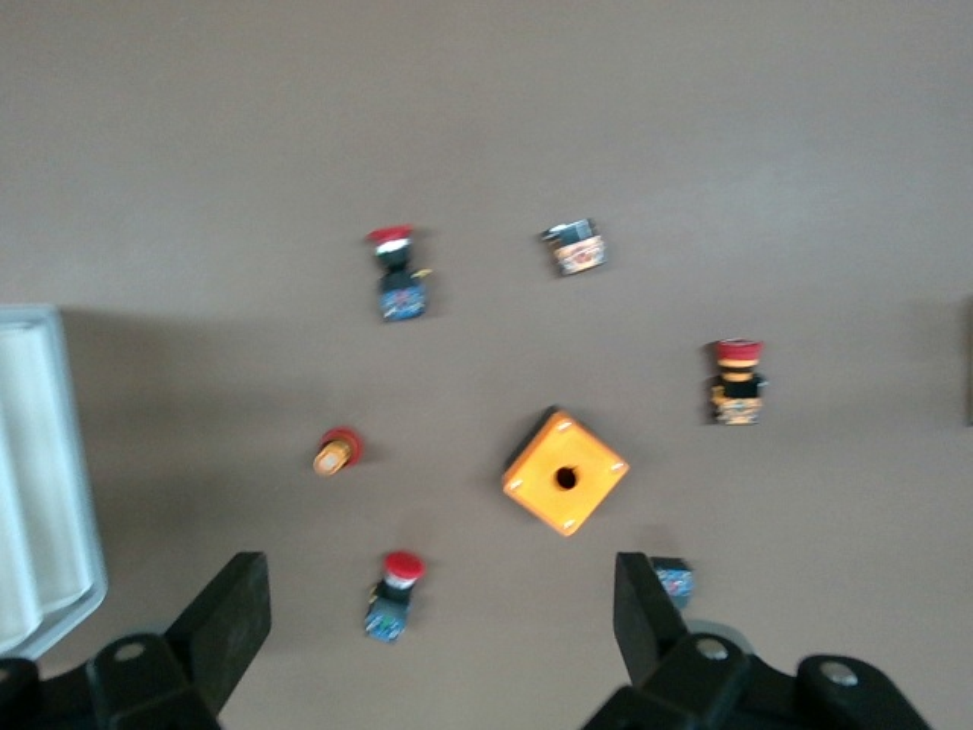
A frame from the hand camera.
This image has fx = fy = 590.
Prompt: the orange box broader than 60 millimetres
[1] No
[2] Yes
Response: 2

Prompt: how far away is the orange box from the camera in this shot
[1] 284 millimetres
[2] 160 millimetres
[3] 502 millimetres
Response: 3

